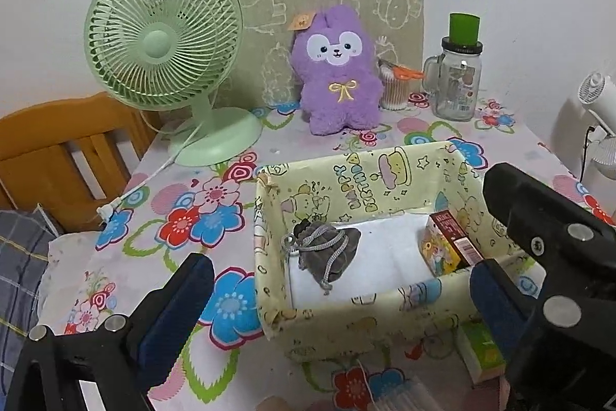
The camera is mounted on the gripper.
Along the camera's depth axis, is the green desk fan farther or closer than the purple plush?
Closer.
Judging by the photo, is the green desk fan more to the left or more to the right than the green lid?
Left.
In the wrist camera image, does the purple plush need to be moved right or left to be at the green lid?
Right.
